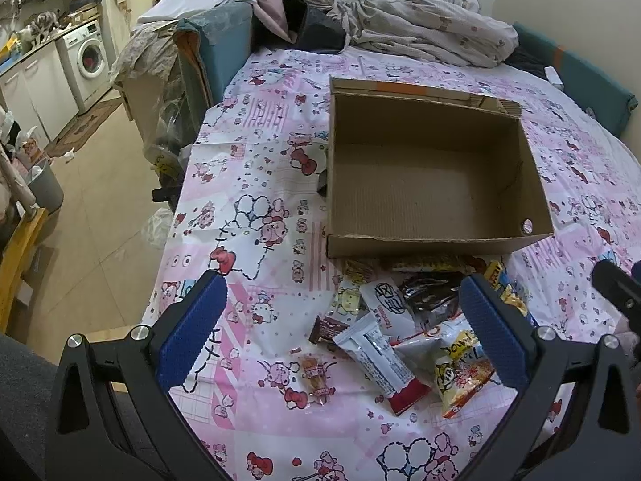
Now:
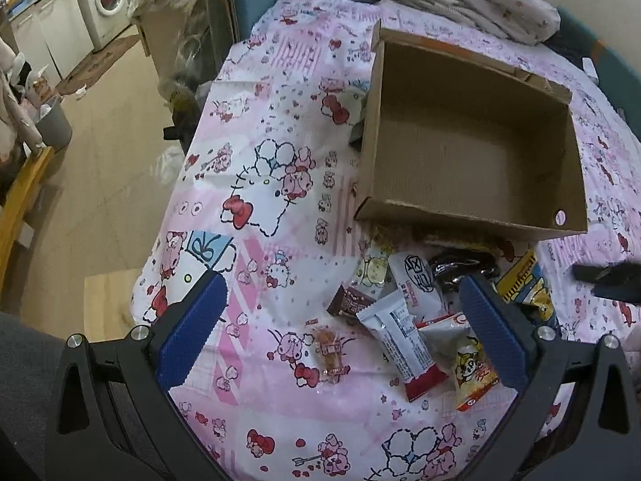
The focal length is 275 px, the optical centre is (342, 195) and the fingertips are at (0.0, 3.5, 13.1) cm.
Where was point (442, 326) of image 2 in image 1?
[415, 342]
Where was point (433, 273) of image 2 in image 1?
[404, 296]
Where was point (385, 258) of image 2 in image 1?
[357, 289]
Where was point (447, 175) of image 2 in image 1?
[409, 206]
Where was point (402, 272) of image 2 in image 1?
[374, 299]
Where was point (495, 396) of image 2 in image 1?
[485, 401]
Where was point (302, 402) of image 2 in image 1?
[294, 423]
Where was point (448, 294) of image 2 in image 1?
[421, 314]
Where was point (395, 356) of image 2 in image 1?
[374, 374]
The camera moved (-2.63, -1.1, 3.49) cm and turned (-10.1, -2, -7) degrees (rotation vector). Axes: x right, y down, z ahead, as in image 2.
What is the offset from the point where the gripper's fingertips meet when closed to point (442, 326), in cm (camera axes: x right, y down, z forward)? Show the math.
Same point in image 1: (415, 342)
Lens distortion: too large to triangulate
Estimated depth ≈ 20.7 cm
Right of the camera ≈ 8.7 cm
Down from the camera ≈ 11.3 cm
Offset = (right, down, depth) - fingertips = (8.7, 11.3, 20.7) - (0.0, 3.5, 13.1) = (8.7, 7.8, 7.6) cm
Between the fingers? no
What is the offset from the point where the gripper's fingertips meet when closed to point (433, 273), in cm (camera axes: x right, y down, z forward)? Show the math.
Same point in image 1: (404, 296)
Lens distortion: too large to triangulate
Estimated depth ≈ 26.3 cm
Right of the camera ≈ 9.4 cm
Down from the camera ≈ 8.0 cm
Offset = (right, down, depth) - fingertips = (9.4, 8.0, 26.3) - (0.0, 3.5, 13.1) = (9.4, 4.5, 13.2) cm
Between the fingers? no
